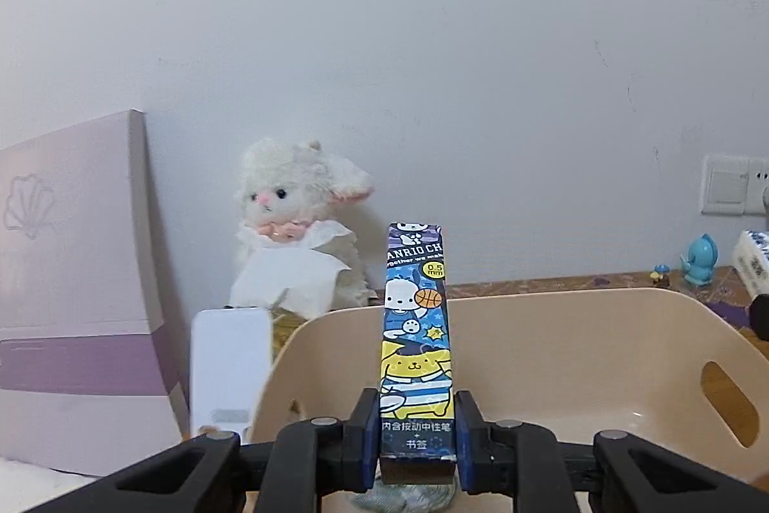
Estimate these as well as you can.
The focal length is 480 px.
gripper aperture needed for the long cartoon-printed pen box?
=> 0.022 meters
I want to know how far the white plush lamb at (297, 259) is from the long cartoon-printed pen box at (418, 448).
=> 0.351 meters
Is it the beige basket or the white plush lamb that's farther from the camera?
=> the white plush lamb
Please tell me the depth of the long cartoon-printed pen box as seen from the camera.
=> 0.126 meters
